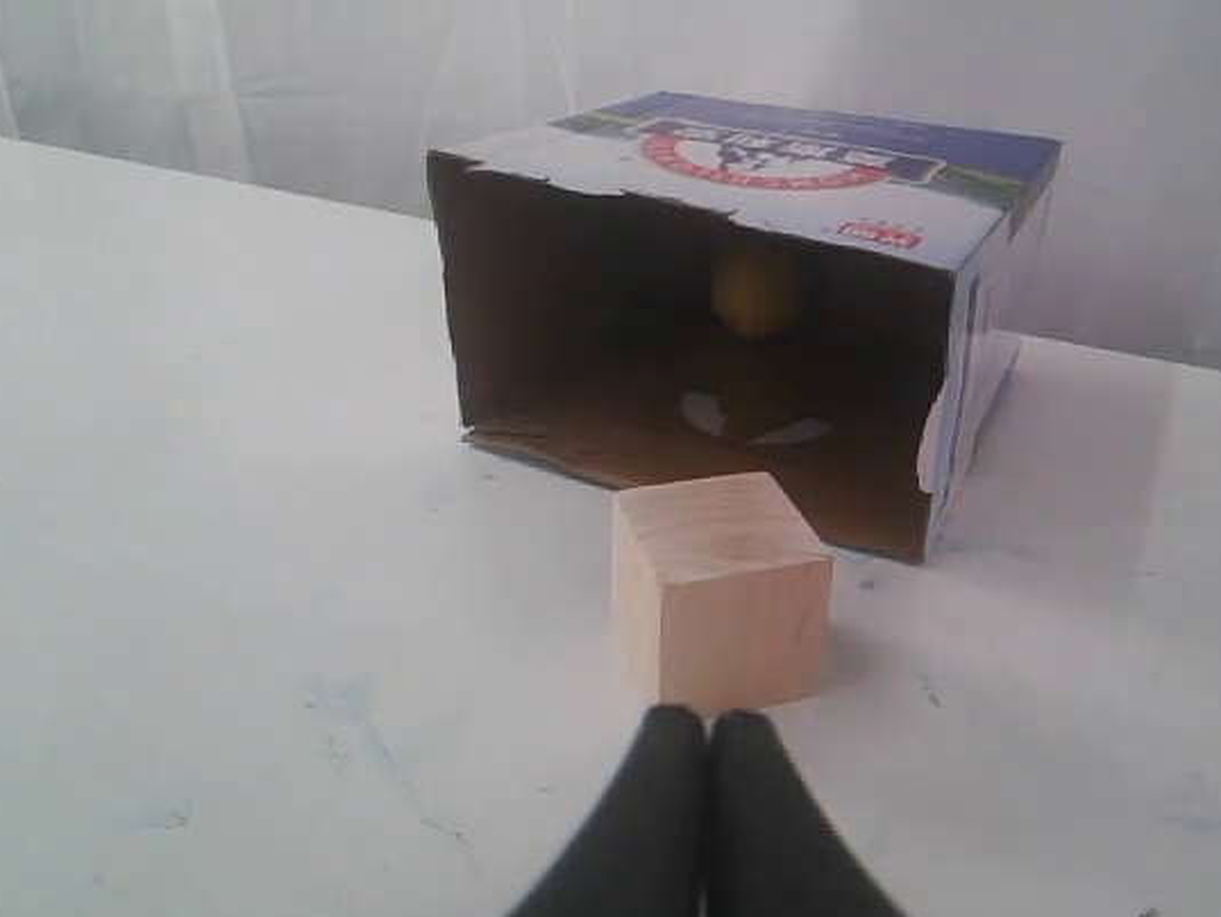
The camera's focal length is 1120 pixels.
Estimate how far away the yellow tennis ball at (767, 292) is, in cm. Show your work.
Physical span ≈ 5.3 cm
Opposite edges: (711, 292), (802, 292)
Apparent span = 802 − 711 = 91 px
Distance = focal length × physical span ÷ apparent span = 1120 × 5.3 ÷ 91 = 65.2 cm
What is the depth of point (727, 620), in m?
0.366
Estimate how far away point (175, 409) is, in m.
0.554
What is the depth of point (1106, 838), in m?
0.347
